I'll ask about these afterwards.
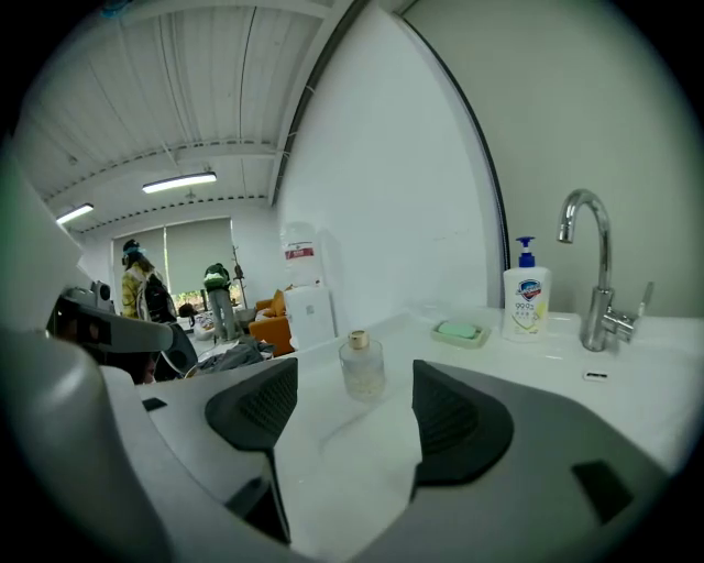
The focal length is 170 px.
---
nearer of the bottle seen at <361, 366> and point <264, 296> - The bottle seen at <361, 366>
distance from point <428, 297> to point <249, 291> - 407 cm
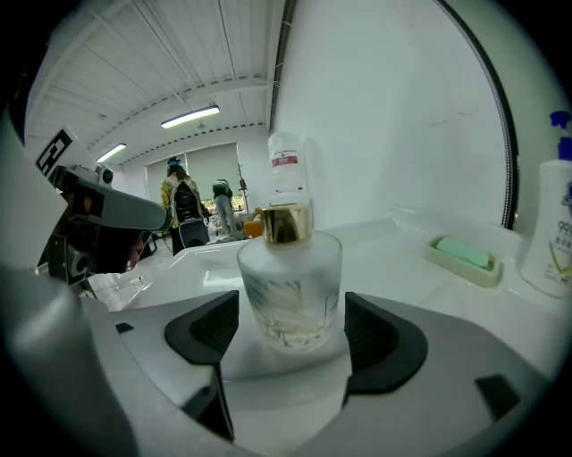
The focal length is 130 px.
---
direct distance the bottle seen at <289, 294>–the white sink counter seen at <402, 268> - 19 cm
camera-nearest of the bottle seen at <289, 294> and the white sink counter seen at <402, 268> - The bottle
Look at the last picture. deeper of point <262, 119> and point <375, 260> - Point <262, 119>
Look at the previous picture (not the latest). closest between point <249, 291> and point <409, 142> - Point <409, 142>
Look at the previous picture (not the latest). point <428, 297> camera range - 52 cm
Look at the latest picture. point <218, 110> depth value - 191 cm
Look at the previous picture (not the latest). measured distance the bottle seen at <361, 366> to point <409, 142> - 67 cm
